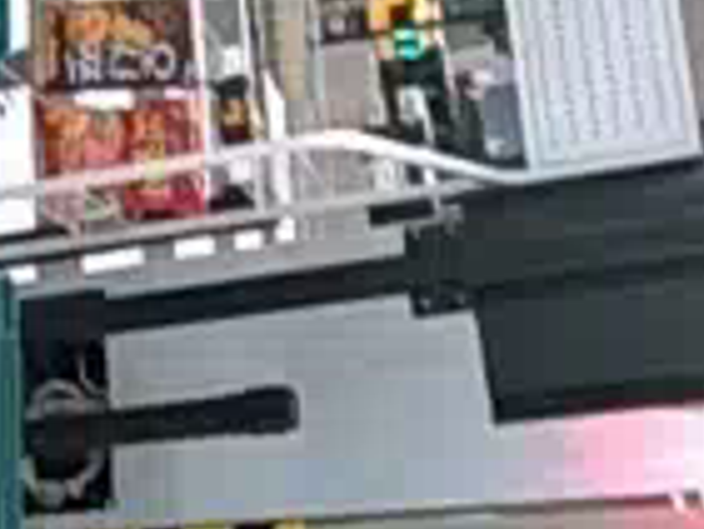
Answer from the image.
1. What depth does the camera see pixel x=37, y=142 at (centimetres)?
approx. 144 cm
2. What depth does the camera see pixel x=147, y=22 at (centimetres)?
approx. 151 cm
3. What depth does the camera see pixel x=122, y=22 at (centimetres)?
approx. 150 cm
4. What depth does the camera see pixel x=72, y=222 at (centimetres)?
approx. 143 cm
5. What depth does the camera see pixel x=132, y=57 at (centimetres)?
approx. 150 cm
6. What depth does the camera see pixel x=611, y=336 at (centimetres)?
approx. 136 cm
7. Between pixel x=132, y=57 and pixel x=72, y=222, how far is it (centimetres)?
approx. 25 cm
